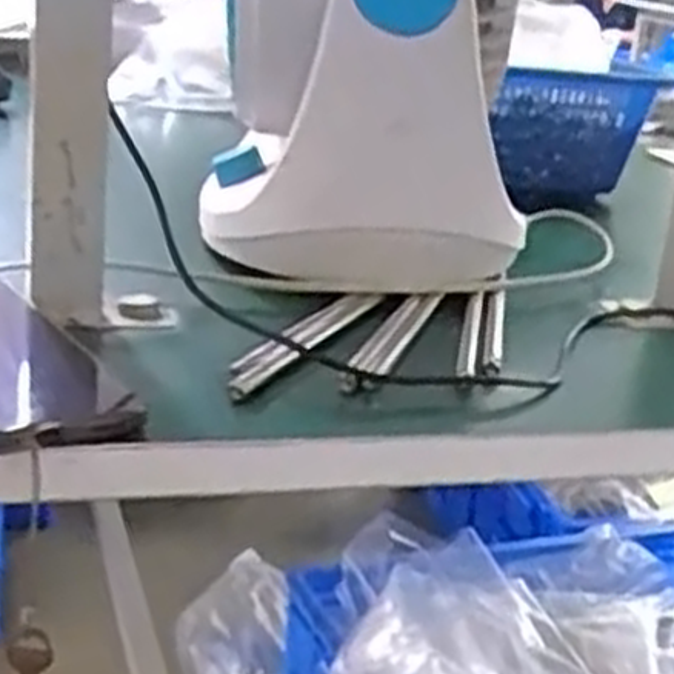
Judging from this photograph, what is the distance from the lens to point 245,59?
2.020 feet

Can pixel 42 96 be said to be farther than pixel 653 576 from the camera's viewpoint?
No

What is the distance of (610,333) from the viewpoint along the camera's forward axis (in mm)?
618

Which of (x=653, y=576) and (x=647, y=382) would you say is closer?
(x=647, y=382)

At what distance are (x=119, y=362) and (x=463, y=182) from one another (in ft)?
0.697

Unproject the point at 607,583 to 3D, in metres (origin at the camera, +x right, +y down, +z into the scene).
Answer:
(0.237, 0.217, 1.071)

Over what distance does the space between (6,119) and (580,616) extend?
632 millimetres

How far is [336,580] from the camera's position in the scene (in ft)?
3.331

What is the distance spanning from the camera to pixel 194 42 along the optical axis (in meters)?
1.222

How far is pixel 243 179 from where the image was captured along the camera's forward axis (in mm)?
677

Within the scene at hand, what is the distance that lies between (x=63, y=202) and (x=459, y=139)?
0.196 meters

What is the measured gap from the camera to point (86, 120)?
0.505 meters

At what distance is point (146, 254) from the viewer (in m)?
0.560

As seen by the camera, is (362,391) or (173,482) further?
(362,391)

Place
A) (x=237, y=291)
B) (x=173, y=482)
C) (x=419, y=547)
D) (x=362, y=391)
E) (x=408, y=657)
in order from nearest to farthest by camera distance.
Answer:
(x=173, y=482), (x=362, y=391), (x=237, y=291), (x=408, y=657), (x=419, y=547)

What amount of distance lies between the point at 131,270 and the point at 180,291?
2.4cm

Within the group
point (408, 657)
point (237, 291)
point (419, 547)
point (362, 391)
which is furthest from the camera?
point (419, 547)

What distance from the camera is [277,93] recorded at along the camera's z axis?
2.083 feet

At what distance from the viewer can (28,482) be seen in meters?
0.416

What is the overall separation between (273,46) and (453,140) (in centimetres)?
10.2

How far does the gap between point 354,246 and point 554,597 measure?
20.83 inches

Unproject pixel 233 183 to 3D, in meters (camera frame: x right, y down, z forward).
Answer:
(-0.058, -0.086, 0.688)

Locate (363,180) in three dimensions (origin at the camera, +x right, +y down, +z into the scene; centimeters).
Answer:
(1.4, -7.9, 61.6)
